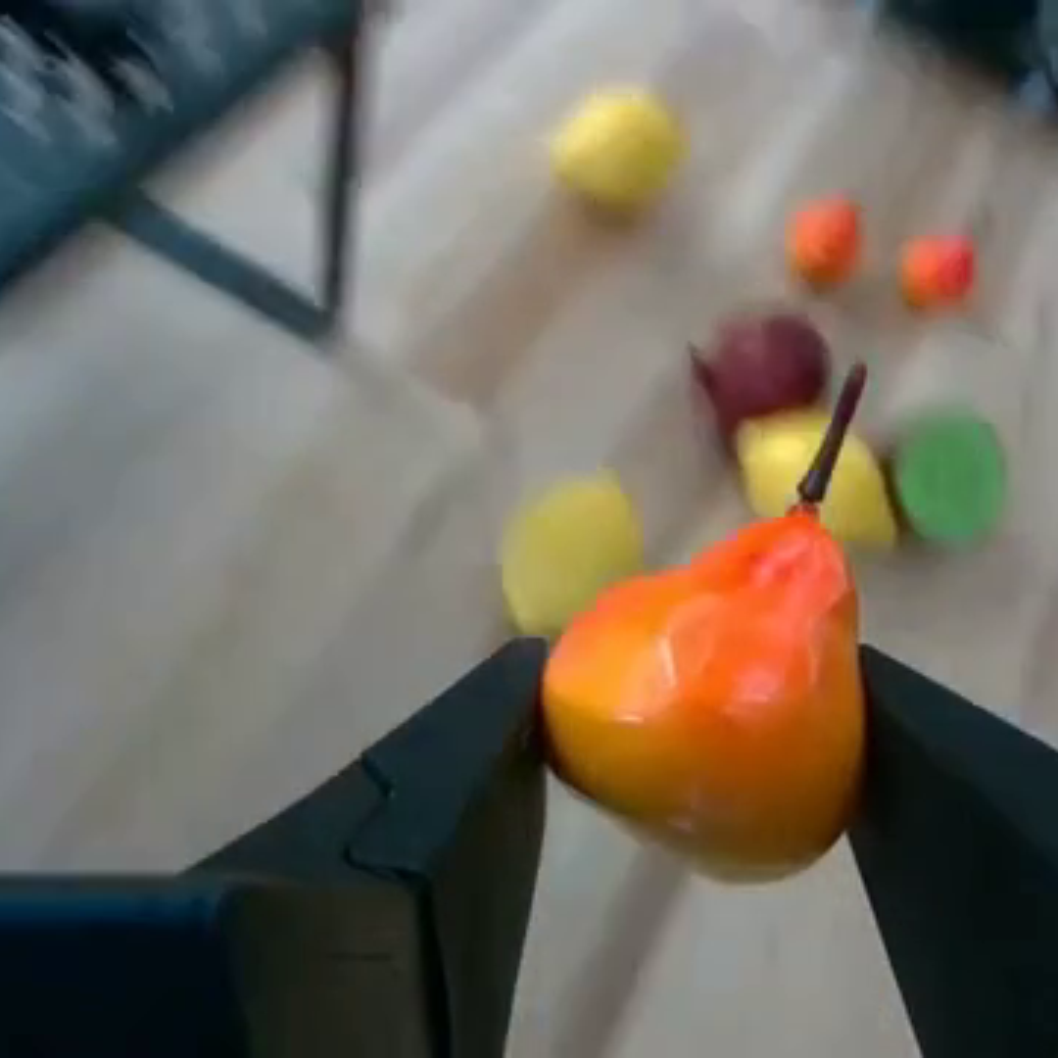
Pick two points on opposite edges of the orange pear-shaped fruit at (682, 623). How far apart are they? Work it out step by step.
Physical size ≈ 2.9 cm
Opposite edges: (567, 625), (855, 622)
Apparent size = sqrt((855 - 567)^2 + (625 - 622)^2) = 288 px
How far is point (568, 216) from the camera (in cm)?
39.2
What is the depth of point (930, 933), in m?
0.079
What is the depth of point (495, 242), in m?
0.375
